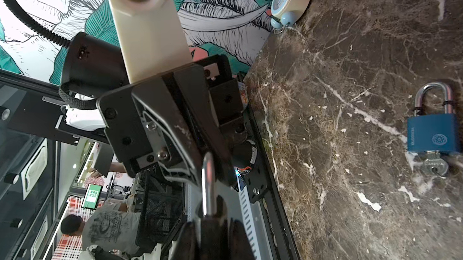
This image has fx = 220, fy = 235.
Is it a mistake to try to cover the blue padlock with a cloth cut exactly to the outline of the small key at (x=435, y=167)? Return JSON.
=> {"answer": "yes"}
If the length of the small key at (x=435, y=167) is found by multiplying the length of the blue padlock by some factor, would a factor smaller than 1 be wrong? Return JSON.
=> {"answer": "no"}
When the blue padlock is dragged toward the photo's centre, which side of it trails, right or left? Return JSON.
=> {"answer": "right"}
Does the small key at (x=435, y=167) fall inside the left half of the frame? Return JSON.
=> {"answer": "no"}
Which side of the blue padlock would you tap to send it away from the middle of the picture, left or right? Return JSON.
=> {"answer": "left"}
